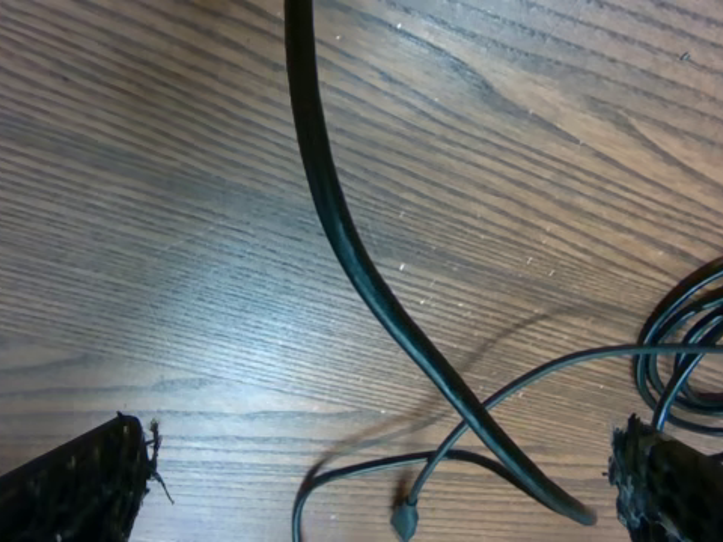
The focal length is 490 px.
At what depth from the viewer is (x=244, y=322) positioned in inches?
8.07

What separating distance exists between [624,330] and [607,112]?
10.6cm

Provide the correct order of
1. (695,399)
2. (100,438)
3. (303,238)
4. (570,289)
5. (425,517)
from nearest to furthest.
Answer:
(100,438) < (303,238) < (570,289) < (695,399) < (425,517)

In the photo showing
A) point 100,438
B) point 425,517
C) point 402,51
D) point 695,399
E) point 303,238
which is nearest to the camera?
point 100,438

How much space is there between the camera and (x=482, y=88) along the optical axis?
16.5 centimetres

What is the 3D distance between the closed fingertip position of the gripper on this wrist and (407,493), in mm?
197

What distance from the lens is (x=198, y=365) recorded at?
0.214m

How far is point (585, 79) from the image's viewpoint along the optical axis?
0.165m

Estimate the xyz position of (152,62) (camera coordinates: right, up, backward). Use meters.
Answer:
(-0.064, 0.065, -0.155)

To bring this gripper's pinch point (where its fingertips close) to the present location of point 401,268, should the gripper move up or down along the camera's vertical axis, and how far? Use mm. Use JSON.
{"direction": "up", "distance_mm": 35}

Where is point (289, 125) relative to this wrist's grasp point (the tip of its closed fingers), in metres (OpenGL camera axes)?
(-0.028, 0.083, -0.072)

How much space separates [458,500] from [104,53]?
10.63 inches

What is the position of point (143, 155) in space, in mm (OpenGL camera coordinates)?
(-73, 39, -169)

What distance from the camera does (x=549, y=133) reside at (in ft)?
0.572

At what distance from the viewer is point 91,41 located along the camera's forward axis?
0.151 metres

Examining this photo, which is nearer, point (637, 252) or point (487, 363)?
point (637, 252)

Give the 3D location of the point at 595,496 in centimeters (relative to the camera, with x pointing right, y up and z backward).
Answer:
(14.2, -13.7, -28.7)

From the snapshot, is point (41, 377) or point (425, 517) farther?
point (425, 517)

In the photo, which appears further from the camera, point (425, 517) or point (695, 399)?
point (425, 517)

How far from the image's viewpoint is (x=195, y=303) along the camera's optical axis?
0.199 m

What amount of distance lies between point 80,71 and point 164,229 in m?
0.056

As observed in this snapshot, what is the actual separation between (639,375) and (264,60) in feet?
0.720

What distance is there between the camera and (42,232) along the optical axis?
0.590ft

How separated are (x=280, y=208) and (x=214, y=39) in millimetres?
58

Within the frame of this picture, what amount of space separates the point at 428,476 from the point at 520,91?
0.195m

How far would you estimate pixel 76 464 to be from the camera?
0.256 feet

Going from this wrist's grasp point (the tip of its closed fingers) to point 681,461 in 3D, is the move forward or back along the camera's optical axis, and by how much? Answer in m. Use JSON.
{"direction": "back", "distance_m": 0.020}
